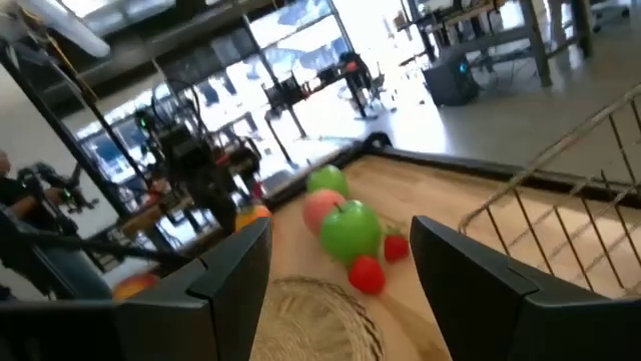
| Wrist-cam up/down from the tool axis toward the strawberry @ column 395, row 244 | down |
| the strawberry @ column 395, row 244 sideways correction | right 3.3 inches |
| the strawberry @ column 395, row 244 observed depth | 16.3 inches |
